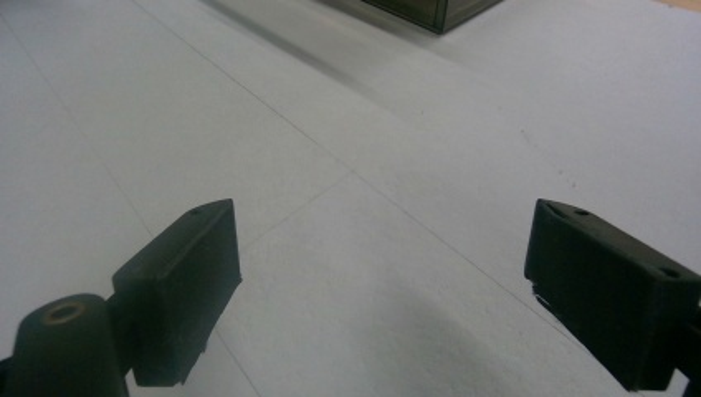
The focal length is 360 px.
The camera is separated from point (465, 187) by 17.8 centimetres.
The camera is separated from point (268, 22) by 28.6 centimetres.
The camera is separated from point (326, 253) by 15.7 centimetres.
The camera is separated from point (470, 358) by 13.0 centimetres.
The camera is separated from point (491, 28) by 27.2 centimetres.
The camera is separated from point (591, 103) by 21.6 centimetres.
